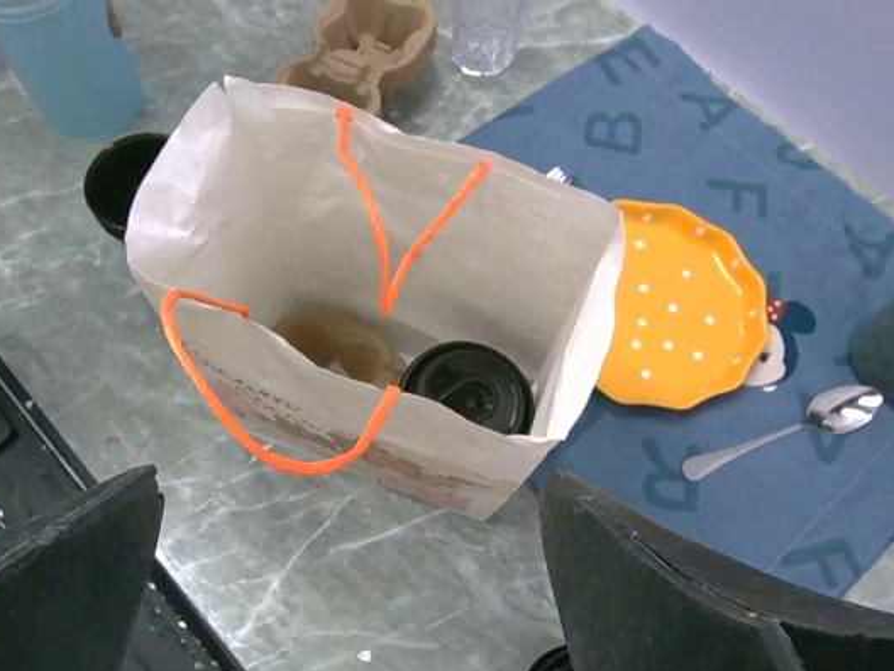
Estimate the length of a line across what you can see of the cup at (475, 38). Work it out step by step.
True size ≈ 6.5 cm
Edges: (452, 38), (518, 38)
Apparent size = 518 - 452 = 66 px
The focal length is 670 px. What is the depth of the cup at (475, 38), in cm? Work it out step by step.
Depth = focal length × true size / apparent size = 670 × 6.5 / 66 = 66.0 cm
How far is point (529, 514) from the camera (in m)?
0.526
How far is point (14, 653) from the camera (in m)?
0.091
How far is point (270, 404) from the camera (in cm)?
38.2
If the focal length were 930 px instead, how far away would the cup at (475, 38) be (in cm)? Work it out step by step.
Depth = focal length × true size / apparent size = 930 × 6.5 / 66 = 91.6 cm
